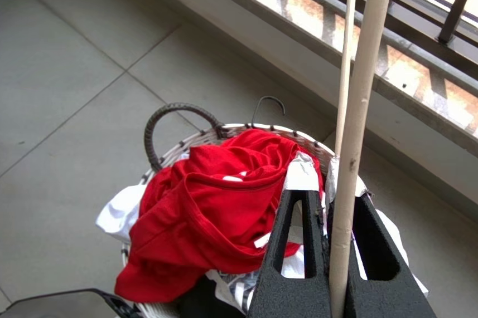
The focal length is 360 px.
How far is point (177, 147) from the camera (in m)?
0.583
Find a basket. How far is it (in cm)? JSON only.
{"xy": [161, 314], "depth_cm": 50.4}
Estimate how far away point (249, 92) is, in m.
1.005
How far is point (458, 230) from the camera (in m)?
0.823
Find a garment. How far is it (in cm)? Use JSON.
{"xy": [208, 211], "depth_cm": 43.7}
